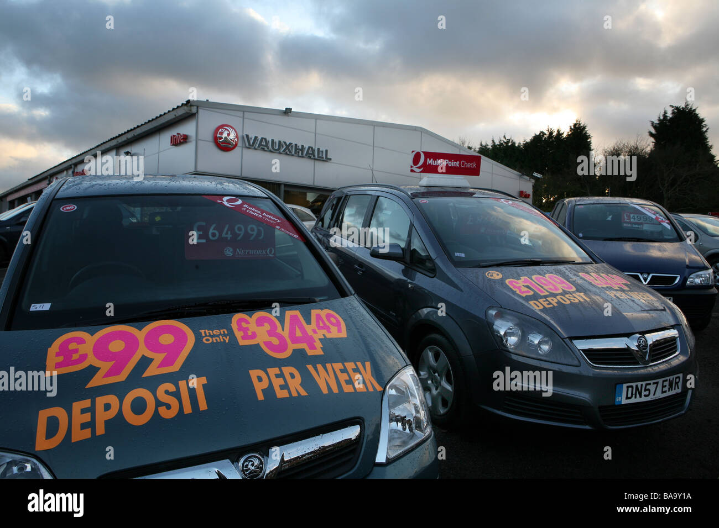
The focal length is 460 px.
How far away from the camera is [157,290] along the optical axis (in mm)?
1963

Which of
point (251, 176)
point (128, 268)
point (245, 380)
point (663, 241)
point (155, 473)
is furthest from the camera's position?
point (251, 176)

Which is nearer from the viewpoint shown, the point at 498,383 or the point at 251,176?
the point at 498,383

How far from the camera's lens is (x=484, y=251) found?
348cm

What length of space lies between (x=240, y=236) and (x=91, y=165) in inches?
1094

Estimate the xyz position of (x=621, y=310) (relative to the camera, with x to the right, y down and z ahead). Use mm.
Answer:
(1598, 281, 2828)

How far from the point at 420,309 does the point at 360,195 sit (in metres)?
1.84

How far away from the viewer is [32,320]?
1.73 metres

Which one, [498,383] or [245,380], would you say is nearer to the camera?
[245,380]

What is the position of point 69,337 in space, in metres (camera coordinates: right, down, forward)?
(-1.03, 0.26, 1.65)

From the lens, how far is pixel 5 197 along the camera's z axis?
55.7 meters

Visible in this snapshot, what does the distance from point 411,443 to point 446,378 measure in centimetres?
149

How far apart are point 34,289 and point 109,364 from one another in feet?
2.02

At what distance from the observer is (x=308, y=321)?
1921 millimetres

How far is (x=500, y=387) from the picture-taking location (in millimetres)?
2656

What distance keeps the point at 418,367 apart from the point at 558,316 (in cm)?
108

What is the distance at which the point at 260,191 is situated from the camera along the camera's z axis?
9.48 feet

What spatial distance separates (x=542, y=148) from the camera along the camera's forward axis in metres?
50.6

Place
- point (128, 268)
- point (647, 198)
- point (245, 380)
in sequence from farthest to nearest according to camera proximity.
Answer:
point (647, 198) > point (128, 268) > point (245, 380)

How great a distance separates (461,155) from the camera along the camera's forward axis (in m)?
24.3

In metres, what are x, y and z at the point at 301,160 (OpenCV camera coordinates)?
(-2.77, -4.89, 22.03)

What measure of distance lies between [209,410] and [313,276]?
979 mm
